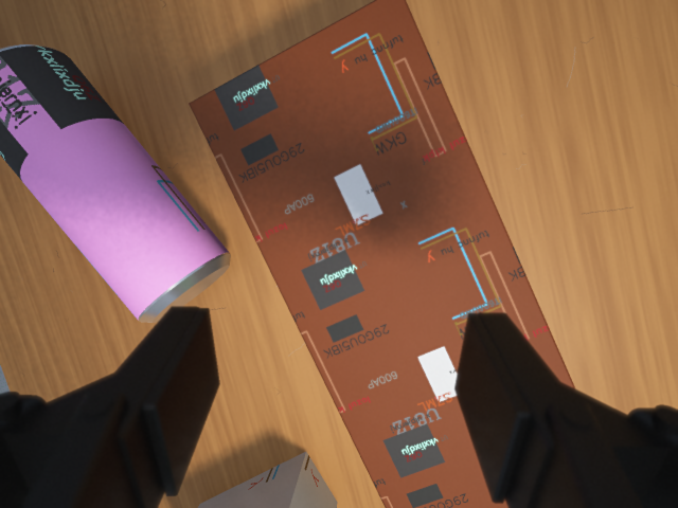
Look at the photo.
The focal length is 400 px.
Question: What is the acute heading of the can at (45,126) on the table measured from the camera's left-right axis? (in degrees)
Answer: 51

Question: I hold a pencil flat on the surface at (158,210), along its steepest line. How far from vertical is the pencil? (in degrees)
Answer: 36

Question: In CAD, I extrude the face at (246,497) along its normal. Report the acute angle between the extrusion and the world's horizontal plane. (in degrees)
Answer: 0

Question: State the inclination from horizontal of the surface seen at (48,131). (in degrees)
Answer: 21

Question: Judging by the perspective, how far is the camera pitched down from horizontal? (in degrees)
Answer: 81

